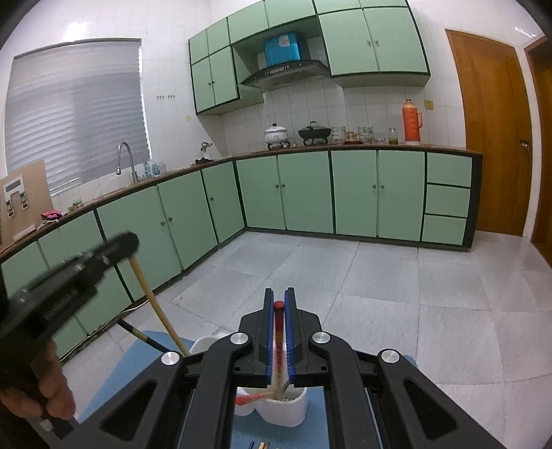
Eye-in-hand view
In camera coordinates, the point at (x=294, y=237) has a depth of 2.02 metres.
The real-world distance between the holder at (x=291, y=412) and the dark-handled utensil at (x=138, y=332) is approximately 0.19 metres.
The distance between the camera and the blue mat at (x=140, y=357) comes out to 0.34 metres.
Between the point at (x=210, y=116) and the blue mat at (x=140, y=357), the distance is 2.62 metres.
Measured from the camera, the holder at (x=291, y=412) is 0.18 metres away.
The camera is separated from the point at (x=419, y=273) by 1.20 metres.
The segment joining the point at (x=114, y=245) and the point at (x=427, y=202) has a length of 1.72 metres.
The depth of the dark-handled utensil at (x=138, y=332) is 0.19 metres.
